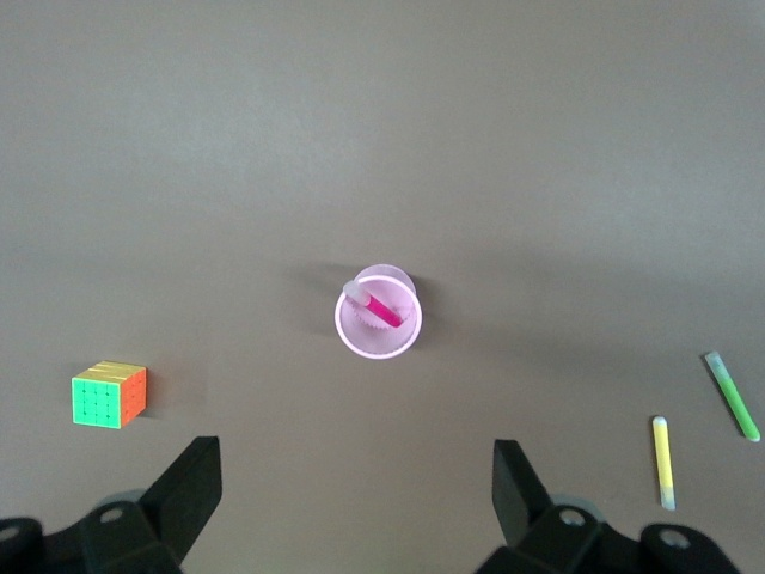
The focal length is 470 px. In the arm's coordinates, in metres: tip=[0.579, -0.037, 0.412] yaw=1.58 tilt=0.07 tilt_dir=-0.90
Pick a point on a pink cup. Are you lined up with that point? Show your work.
Pink cup: at (371, 341)
Going straight down, the gripper lands at: (396, 298)
Error right in the image ~ -0.028 m
Error up in the image ~ -0.042 m
Image right, in the arm's axes = (cos(yaw), sin(yaw)) = (cos(1.58), sin(1.58)) = (-0.009, 1.000)
Image up, in the arm's axes = (-sin(yaw), cos(yaw)) = (-1.000, -0.009)
Move = error right * image right + error up * image up = -0.028 * (-0.009, 1.000) + (-0.042) * (-1.000, -0.009) = (0.042, -0.028) m
Target = tip + move = (0.579, -0.037) + (0.042, -0.028) = (0.621, -0.065) m
Distance to move = sqrt(0.042**2 + (-0.028)**2) = 0.050 m
Lined up (within 0.02 m)? 0.050 >= 0.02, so no
